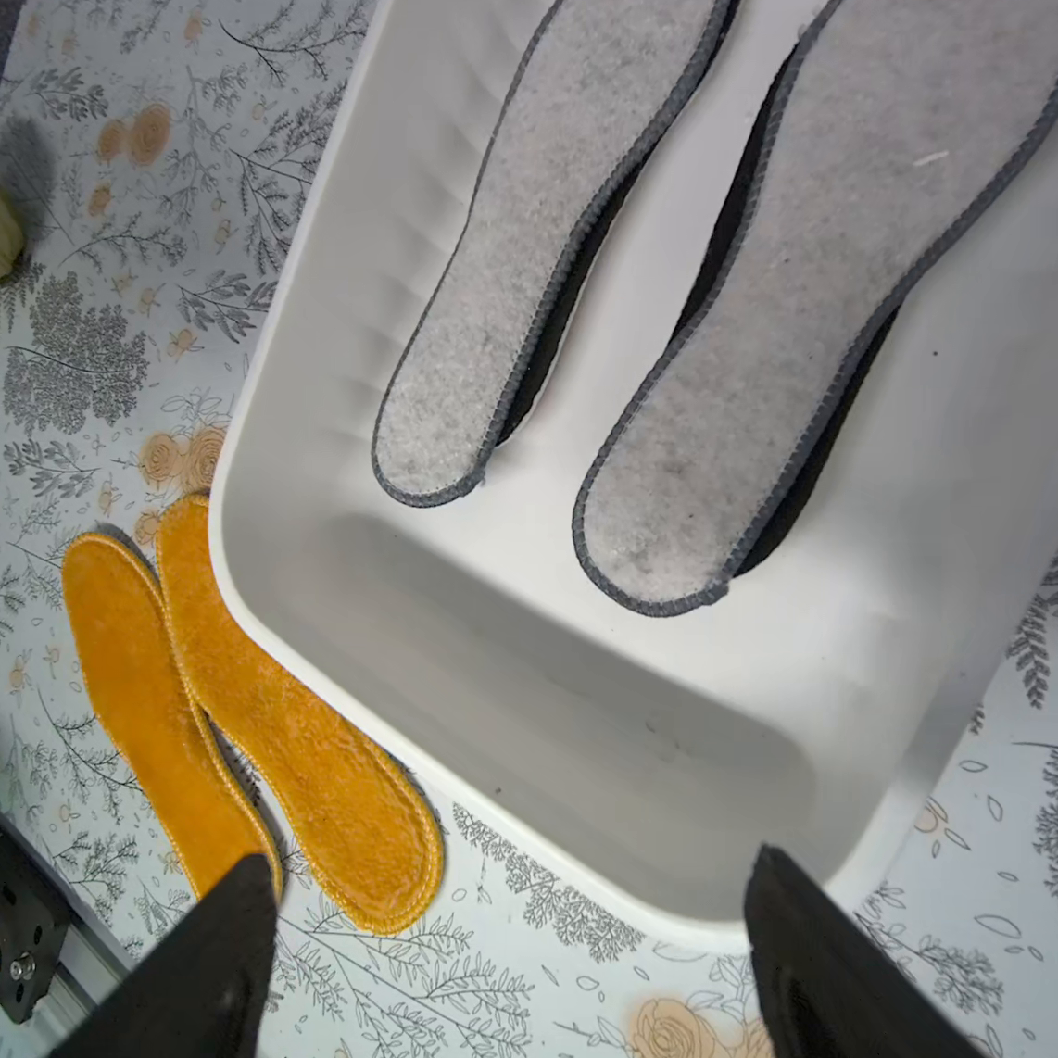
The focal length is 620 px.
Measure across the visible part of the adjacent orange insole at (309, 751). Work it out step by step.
Physical span ≈ 23.4 cm
Edges: (160, 530), (420, 914)
Apparent span = √((420 − 160)² + (914 − 530)²) = 464 px
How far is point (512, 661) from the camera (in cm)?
25.9
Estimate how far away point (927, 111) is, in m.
0.199
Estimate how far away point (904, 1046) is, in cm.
6.2
